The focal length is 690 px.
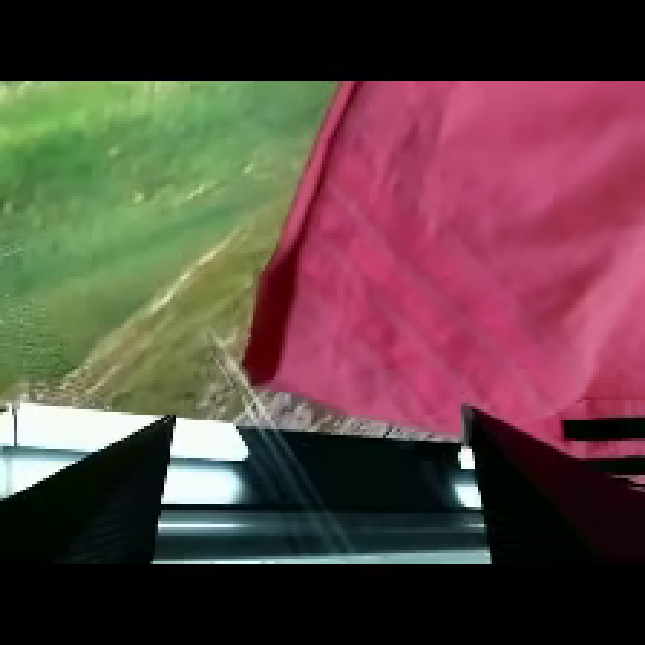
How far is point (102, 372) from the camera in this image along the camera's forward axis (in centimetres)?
24.0

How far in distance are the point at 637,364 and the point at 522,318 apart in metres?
0.095

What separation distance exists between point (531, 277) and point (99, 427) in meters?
0.193

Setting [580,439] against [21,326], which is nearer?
[21,326]

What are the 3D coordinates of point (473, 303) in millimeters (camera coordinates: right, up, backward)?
(75, 13, -299)

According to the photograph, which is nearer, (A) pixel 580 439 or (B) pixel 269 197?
(B) pixel 269 197

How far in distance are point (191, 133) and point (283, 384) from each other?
0.104 meters

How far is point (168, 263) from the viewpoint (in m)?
0.233

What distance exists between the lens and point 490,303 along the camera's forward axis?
0.995ft

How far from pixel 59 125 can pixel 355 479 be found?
19.5 centimetres

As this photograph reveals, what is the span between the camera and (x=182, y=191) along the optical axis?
0.224 metres

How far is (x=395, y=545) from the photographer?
343 mm

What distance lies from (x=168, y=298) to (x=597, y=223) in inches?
7.71

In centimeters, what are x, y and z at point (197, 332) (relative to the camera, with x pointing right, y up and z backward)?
(-3.7, 0.0, -24.9)

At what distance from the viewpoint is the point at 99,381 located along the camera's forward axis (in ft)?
0.791

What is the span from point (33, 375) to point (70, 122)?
84mm

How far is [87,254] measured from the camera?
0.220 m

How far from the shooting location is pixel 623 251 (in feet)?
1.065

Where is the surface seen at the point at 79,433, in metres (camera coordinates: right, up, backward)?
(-0.079, -0.036, -0.246)

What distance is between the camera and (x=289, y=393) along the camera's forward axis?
0.278 m
